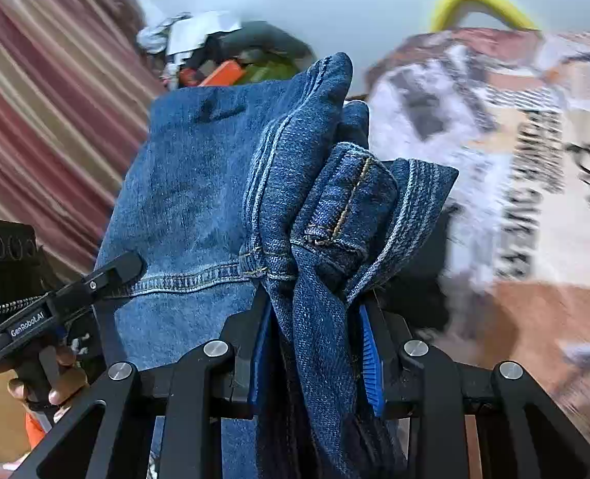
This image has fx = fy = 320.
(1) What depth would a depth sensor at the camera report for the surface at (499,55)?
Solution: 43.4cm
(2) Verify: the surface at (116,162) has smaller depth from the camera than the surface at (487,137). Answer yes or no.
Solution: no
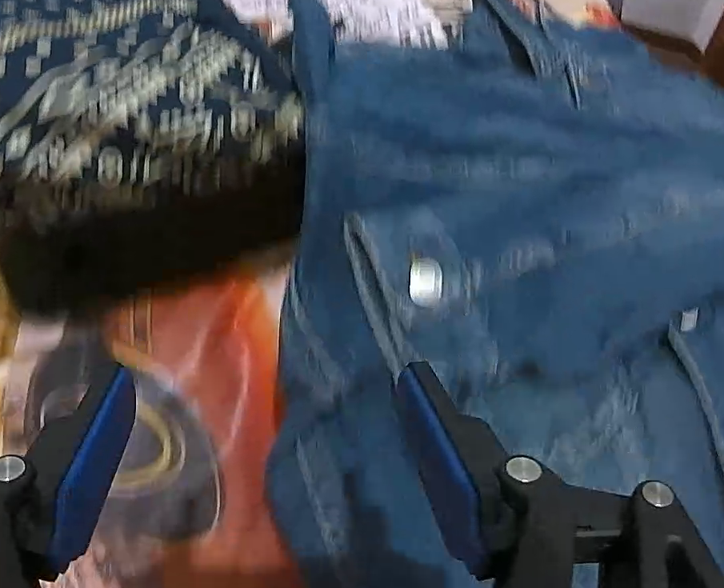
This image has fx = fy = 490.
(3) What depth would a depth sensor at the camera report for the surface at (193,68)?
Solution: 21.2cm
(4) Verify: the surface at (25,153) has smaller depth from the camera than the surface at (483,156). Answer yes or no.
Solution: yes
